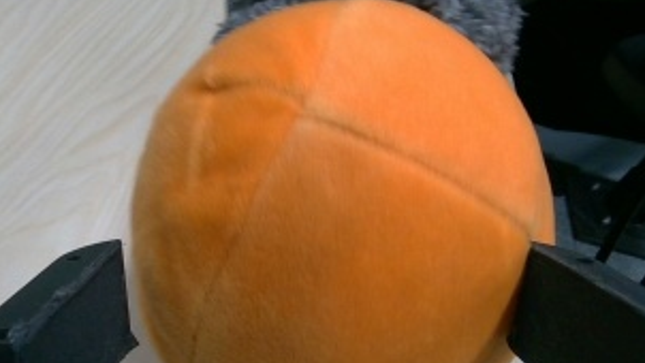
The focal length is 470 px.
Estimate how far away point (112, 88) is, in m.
0.284
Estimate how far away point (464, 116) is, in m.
0.082
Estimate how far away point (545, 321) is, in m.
0.086
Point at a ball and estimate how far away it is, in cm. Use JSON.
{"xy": [327, 223], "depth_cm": 7.6}
